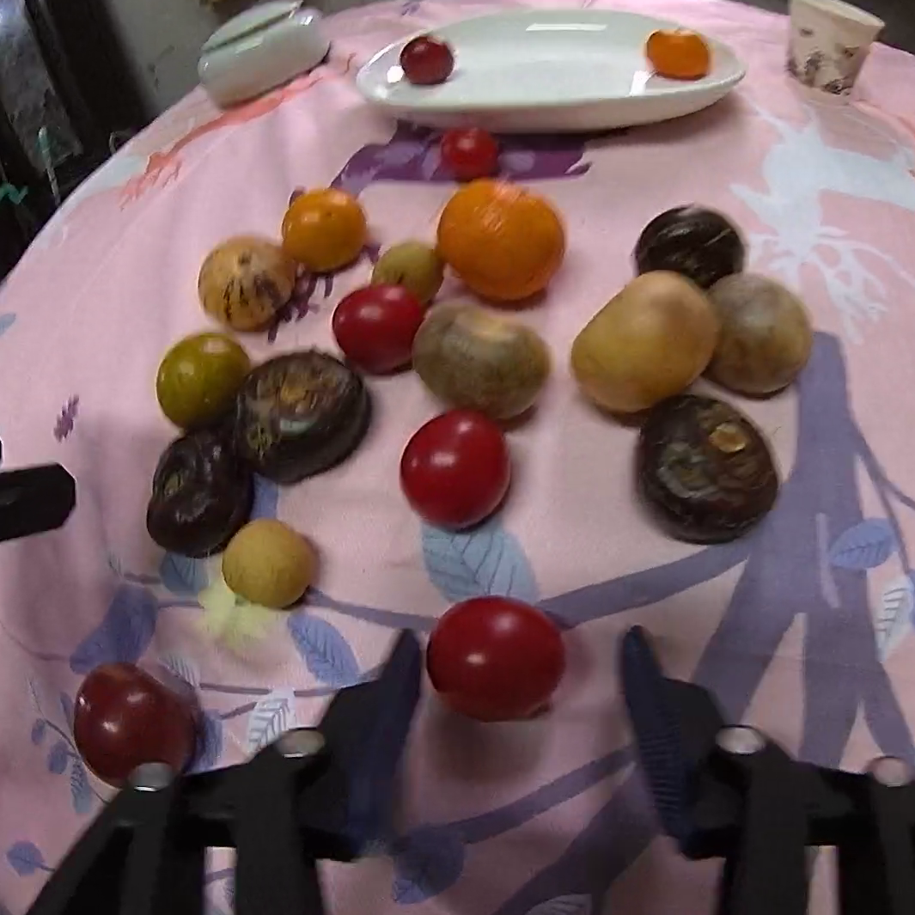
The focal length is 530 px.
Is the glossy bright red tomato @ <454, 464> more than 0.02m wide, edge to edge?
Yes.
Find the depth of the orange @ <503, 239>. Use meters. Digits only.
0.159
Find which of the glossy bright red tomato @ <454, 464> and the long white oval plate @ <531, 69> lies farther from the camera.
long white oval plate
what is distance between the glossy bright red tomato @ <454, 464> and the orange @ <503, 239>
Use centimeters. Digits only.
8.2
